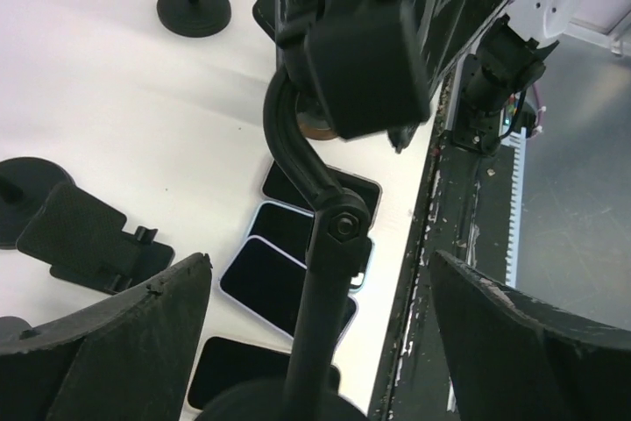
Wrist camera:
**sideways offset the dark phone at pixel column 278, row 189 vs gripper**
left by 2.1 in

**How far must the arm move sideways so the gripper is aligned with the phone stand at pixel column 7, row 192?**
left by 13.3 in

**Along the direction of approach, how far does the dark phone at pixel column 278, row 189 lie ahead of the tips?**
roughly 9.7 in

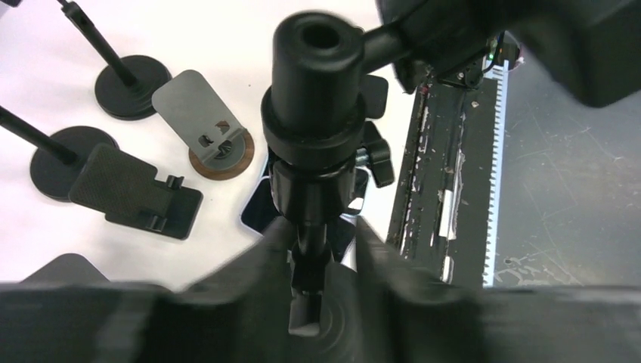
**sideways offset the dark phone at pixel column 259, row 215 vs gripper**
left by 3.3 in

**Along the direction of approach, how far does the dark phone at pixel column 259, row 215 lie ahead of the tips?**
roughly 6.4 in

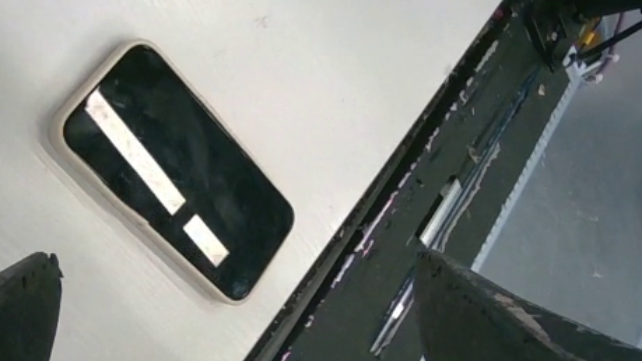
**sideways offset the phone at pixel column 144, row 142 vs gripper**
left by 1.9 in

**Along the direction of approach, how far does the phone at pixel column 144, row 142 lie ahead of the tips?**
roughly 5.3 in

